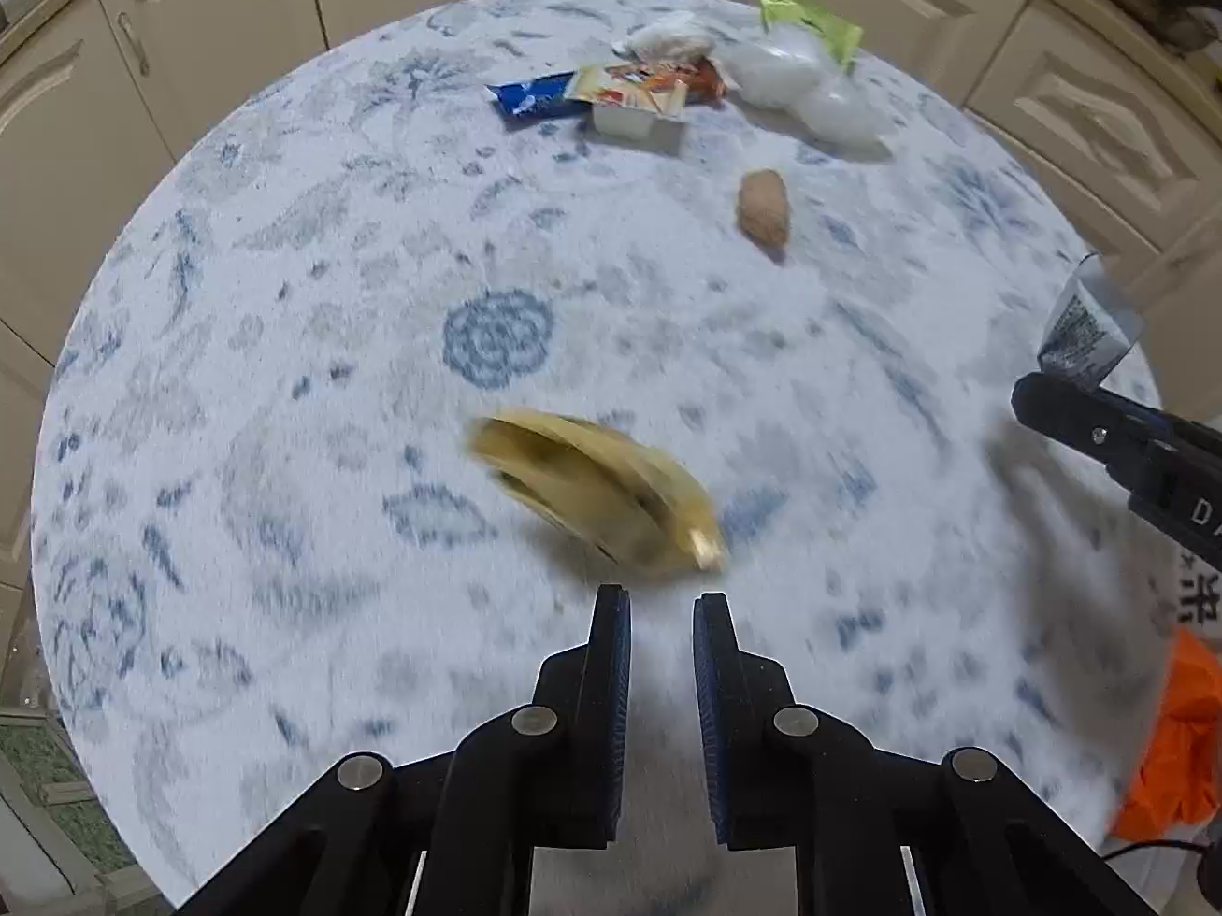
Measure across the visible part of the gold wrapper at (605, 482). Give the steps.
Actual size ≈ 2.7 cm
Edge pixels: (573, 534), (632, 439)
Apparent size = √((632 - 573)² + (534 - 439)²) = 112 px
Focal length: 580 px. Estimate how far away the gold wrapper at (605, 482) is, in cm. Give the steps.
Distance = focal length × actual size / apparent size = 580 × 2.7 / 112 = 14.0 cm
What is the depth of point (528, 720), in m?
0.08
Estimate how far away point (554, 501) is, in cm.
13.5
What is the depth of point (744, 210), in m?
0.22
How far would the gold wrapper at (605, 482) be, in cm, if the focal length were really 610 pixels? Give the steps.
Distance = focal length × actual size / apparent size = 610 × 2.7 / 112 = 14.7 cm
